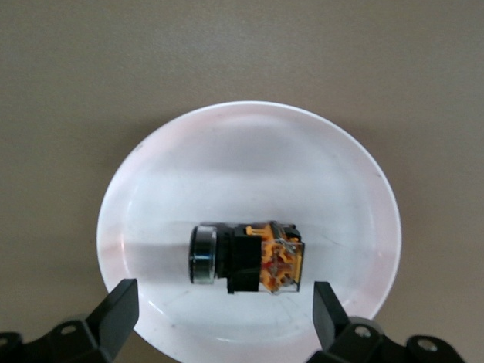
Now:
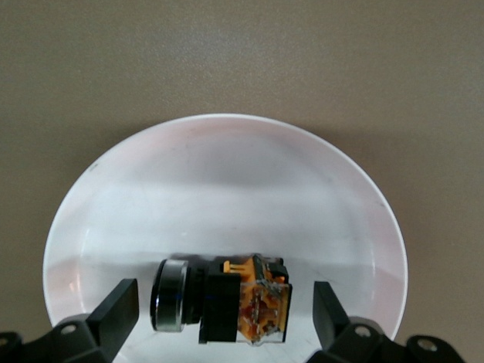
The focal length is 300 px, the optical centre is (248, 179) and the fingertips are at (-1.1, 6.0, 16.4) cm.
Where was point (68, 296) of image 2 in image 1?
[115, 259]
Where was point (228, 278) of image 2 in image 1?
[251, 240]
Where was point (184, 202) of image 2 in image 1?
[211, 178]
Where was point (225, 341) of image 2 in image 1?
[249, 291]
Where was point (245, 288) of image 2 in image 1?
[265, 246]
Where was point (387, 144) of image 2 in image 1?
[384, 126]
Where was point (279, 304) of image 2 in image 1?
[293, 259]
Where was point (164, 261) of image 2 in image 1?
[196, 227]
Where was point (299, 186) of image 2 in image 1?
[310, 162]
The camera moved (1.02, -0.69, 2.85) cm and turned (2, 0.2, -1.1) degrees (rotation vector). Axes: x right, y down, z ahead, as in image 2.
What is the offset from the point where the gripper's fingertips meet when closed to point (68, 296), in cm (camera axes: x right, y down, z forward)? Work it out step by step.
Same point in image 1: (115, 259)
Lens distortion: small
Without the rotation = (115, 259) rotated by (-2, -0.2, 1.1) degrees = (111, 268)
Parallax in x = 111 − 68 = 43 px
Pixels from centre = 111 − 248 = -137 px
Depth = (focal length × move right − pixels from centre × move ahead) ÷ parallax = (300 × 1.02 − (-137) × 2.85) ÷ 43 = (306 − (-390.45)) ÷ 43 = 696.45 ÷ 43 = 16.2 cm
Right of the camera = (x − centre x) × depth ÷ focal length = (68 − 248) × 16.2 ÷ 300 = -9.7 cm
Down from the camera = (y − centre y) × depth ÷ focal length = (296 − 179) × 16.2 ÷ 300 = 6.3 cm
From the fingertips = (right, down, depth) − fingertips = (-9.7, 6.3, 16.2) − (-1.1, 6.0, 16.4) = (-8.6, 0.3, -0.2) cm
If I closed now, would that point be between the fingertips? no
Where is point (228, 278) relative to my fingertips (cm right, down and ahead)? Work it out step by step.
Same point in image 1: (251, 240)
Lens distortion: small
Without the rotation = (251, 240) rotated by (-2, -0.2, 1.1) degrees = (249, 251)
Parallax in y = 251 − 278 = -27 px
Pixels from centre = 251 − 179 = 72 px
Depth = (focal length × move down − pixels from centre × move ahead) ÷ parallax = (300 × (-0.69) − 72 × 2.85) ÷ (-27) = (-207 − 205.2) ÷ (-27) = -412.2 ÷ (-27) = 15.3 cm
Right of the camera = (x − centre x) × depth ÷ focal length = (228 − 248) × 15.3 ÷ 300 = -1.0 cm
Down from the camera = (y − centre y) × depth ÷ focal length = (278 − 179) × 15.3 ÷ 300 = 5.0 cm
From the fingertips = (right, down, depth) − fingertips = (-1.0, 5.0, 15.3) − (-1.1, 6.0, 16.4) = (0.1, -1.0, -1.1) cm
If I closed now, would that point be between the fingertips? maybe
